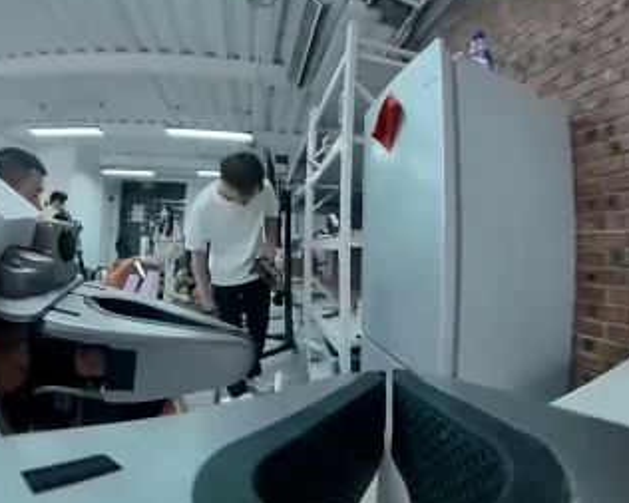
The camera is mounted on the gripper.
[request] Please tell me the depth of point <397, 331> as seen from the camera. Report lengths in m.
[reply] 0.818
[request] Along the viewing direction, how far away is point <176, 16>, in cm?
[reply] 214.4
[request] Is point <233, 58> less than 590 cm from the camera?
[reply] yes
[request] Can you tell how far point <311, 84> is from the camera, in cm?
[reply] 276.3
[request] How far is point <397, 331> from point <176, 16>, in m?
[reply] 2.953
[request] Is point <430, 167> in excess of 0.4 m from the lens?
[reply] yes
